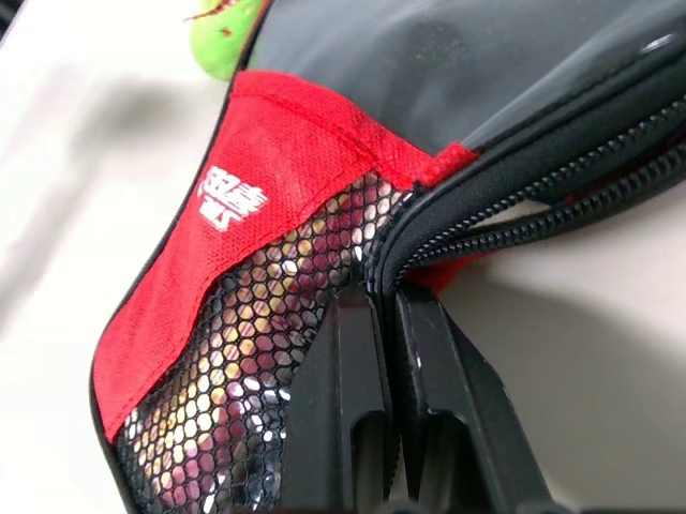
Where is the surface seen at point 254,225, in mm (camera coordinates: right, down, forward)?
(-21, -7, 105)

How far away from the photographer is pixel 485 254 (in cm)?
9.1

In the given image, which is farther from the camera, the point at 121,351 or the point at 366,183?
the point at 121,351

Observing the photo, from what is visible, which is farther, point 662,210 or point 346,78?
point 346,78

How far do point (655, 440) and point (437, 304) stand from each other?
0.049 m

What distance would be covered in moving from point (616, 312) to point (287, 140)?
8.4 centimetres

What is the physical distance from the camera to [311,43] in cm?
13.1

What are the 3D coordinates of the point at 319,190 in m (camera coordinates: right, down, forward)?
(-0.004, -0.015, 0.099)

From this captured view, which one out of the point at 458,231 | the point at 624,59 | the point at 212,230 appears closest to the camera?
the point at 624,59

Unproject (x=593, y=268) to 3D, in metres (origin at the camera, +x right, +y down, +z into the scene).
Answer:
(0.053, 0.003, 0.088)

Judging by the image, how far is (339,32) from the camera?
0.408ft

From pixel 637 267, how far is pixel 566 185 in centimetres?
2.6

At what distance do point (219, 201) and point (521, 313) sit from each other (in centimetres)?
8.0

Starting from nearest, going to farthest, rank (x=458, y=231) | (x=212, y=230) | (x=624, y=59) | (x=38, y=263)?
1. (x=624, y=59)
2. (x=458, y=231)
3. (x=212, y=230)
4. (x=38, y=263)

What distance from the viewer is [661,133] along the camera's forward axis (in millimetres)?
66

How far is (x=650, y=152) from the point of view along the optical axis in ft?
0.227

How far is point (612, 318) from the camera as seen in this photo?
8.5 centimetres

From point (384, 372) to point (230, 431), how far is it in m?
0.046

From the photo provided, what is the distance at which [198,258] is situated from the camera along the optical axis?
4.42 inches

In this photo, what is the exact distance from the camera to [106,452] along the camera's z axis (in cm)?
12.3

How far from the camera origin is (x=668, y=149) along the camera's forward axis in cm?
6.8

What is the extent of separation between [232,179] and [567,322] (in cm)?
8.8
